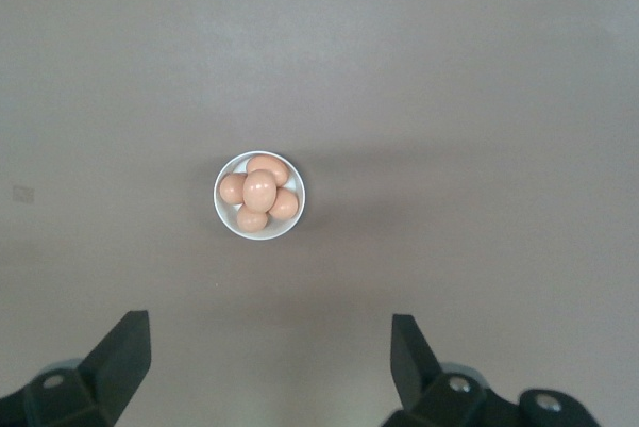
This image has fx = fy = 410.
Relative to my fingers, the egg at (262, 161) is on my left.
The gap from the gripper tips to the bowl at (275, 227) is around 0.39 m.
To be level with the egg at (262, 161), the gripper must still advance 0.38 m.
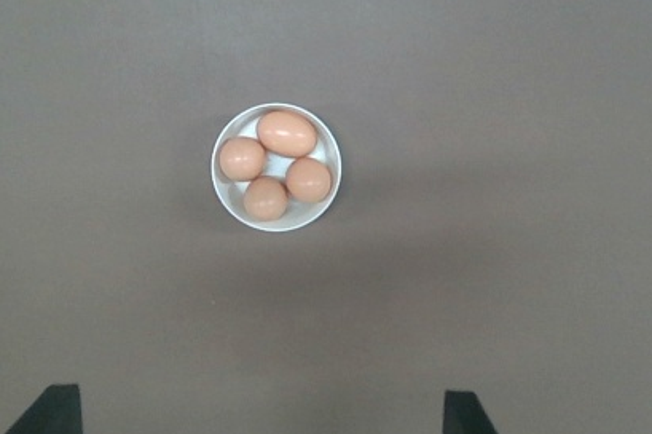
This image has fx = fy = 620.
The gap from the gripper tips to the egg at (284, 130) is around 0.41 m.
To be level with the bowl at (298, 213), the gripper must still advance 0.42 m.
